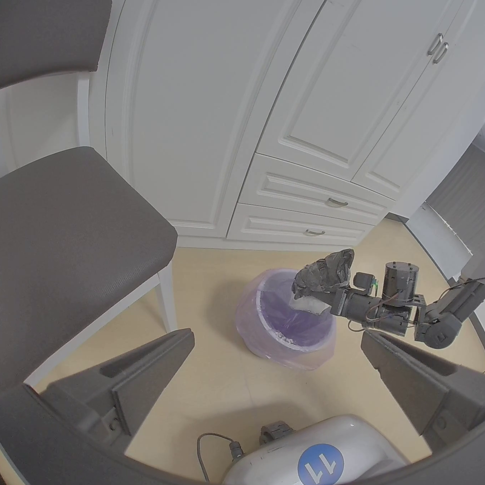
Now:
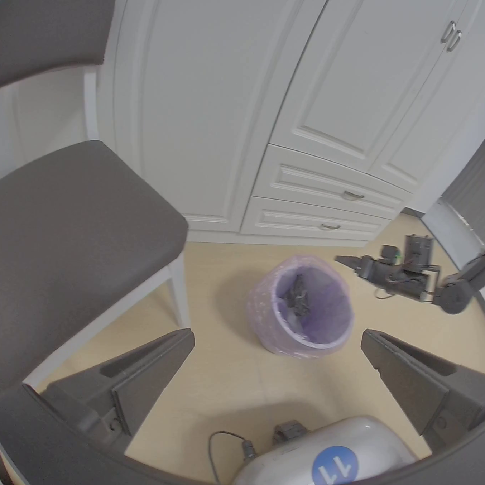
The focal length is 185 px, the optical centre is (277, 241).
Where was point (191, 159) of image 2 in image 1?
[180, 166]
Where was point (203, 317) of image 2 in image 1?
[190, 322]
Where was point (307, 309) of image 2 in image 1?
[293, 314]
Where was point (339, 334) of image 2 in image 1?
[324, 338]
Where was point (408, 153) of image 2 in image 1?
[391, 162]
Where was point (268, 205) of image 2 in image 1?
[254, 212]
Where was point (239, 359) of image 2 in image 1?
[226, 363]
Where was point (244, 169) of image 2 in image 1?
[231, 177]
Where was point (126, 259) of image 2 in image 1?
[120, 267]
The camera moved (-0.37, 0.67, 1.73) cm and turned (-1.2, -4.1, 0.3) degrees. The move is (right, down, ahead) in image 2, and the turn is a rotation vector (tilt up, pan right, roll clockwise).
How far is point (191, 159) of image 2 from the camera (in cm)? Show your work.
In image 1: (180, 166)
Lens distortion: too large to triangulate
Estimated depth ~ 45.1 cm
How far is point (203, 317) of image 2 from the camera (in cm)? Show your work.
In image 1: (190, 322)
Lens distortion: too large to triangulate
Estimated depth ~ 54.1 cm
